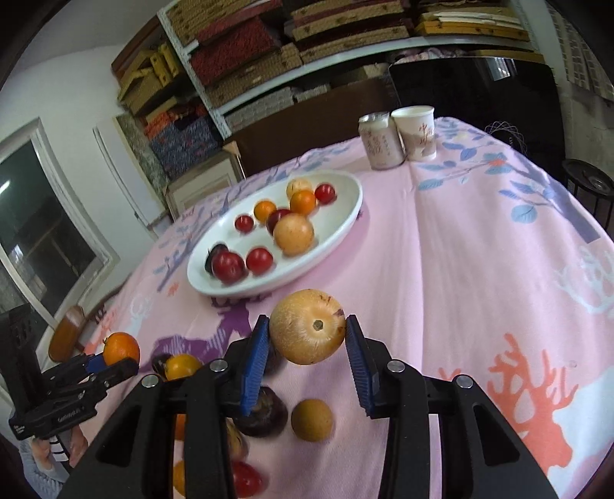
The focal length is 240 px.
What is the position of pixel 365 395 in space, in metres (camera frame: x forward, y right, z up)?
(0.071, 0.020, -0.046)

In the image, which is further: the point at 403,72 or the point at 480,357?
the point at 403,72

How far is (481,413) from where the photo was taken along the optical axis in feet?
0.15

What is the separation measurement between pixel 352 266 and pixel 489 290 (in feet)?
0.42

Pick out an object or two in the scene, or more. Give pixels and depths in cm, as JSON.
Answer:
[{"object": "pale yellow fruit", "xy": [307, 332], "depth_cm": 11.1}, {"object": "can", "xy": [379, 141], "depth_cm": 32.9}]

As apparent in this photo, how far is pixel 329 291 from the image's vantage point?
0.707ft

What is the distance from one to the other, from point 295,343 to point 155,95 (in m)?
1.74

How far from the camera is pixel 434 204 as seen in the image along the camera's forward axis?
0.767 ft

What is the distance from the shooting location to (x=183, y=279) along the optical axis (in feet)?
1.17

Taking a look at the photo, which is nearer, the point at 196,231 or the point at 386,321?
the point at 386,321

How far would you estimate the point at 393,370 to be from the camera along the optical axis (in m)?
0.07

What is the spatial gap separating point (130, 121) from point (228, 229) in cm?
159.4

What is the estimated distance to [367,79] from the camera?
0.82 m

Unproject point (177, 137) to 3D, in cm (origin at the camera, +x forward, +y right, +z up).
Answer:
(121.9, -86.0, 81.5)

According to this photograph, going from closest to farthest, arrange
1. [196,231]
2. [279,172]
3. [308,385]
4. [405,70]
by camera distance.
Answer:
[308,385] → [196,231] → [279,172] → [405,70]

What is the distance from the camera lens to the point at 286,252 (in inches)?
10.16

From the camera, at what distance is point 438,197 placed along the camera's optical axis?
0.24 meters

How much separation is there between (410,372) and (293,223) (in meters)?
0.20
